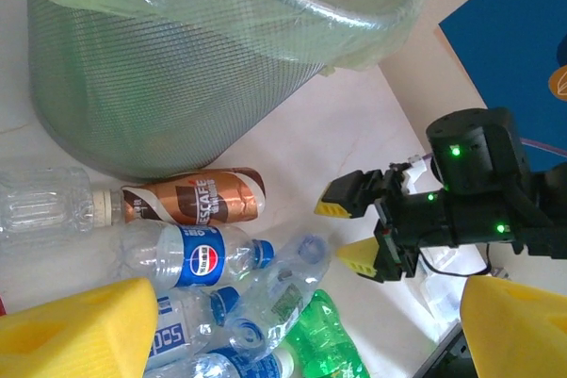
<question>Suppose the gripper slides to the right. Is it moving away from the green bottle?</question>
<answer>No.</answer>
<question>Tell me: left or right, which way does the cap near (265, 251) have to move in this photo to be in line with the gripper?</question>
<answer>Right.</answer>
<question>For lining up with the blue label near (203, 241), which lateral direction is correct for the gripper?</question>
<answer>Left.</answer>
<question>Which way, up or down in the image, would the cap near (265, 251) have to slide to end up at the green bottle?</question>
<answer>Down.</answer>
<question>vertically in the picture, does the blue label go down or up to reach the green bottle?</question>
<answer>Down.</answer>
